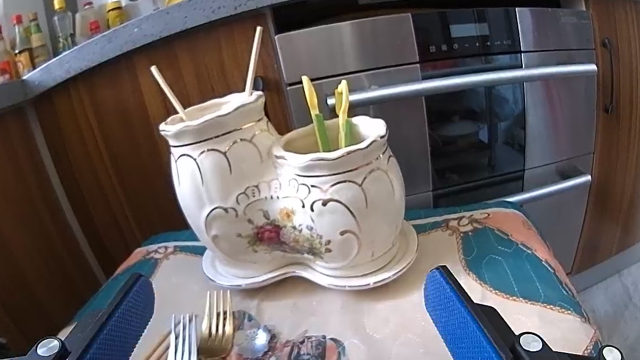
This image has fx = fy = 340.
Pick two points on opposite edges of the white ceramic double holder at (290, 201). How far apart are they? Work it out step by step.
Physical size ≈ 16.1 cm
Opposite edges: (187, 220), (398, 165)
Size in the image = sqrt((398 - 187)^2 + (220 - 165)^2) = 218 px
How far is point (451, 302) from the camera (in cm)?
8.9
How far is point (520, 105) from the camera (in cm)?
46.7
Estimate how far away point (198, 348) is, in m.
0.228
